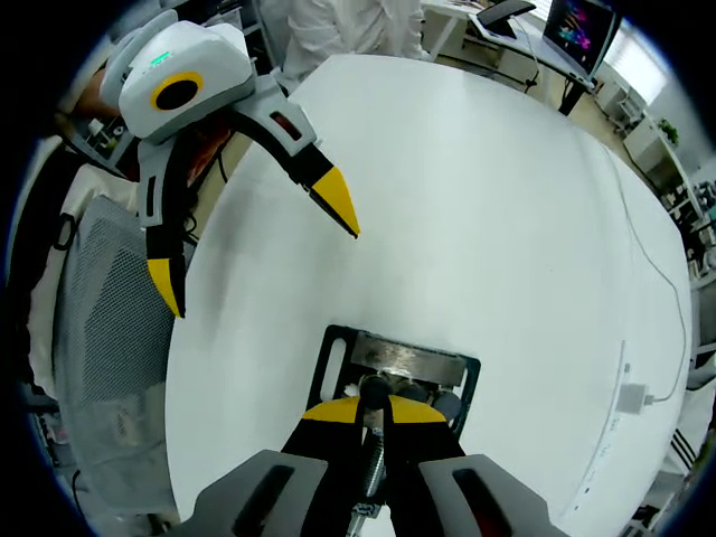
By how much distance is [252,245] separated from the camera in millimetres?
218

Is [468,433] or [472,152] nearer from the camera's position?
[468,433]

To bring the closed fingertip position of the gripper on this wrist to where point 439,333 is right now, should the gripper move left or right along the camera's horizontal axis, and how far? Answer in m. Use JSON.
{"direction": "right", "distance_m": 0.056}

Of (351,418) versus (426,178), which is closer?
(351,418)

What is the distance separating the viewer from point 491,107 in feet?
0.86

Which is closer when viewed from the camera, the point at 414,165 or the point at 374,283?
the point at 374,283

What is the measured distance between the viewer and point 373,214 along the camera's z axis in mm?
221

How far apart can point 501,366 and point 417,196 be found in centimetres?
18.5

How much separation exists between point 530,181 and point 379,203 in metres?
0.20

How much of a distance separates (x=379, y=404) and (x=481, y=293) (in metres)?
0.14

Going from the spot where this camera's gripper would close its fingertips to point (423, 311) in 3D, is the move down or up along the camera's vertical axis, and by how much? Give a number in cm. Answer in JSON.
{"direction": "up", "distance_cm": 3.9}

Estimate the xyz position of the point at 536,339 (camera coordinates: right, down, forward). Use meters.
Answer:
(0.167, 0.054, 0.190)

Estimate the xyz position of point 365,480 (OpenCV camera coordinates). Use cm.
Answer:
(-0.3, 15.0, 13.6)

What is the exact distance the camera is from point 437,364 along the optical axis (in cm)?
14.9

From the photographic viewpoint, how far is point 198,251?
0.22 meters

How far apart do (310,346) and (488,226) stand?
0.681 ft

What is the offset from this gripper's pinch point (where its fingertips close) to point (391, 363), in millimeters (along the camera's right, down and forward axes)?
(10, -11, 24)

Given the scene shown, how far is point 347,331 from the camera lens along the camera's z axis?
0.19 m

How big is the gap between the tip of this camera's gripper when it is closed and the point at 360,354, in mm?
32

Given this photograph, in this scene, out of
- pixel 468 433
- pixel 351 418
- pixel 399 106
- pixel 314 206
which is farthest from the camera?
pixel 399 106

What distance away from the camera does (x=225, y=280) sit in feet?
0.69

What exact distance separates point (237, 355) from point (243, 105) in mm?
207

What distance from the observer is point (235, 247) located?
8.61 inches

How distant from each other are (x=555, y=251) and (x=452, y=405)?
0.711 ft

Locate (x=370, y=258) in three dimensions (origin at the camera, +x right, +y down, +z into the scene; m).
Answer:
(0.002, -0.023, 0.212)

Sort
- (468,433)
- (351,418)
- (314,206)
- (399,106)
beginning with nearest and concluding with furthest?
(351,418) < (468,433) < (314,206) < (399,106)

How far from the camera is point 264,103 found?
4.07 inches
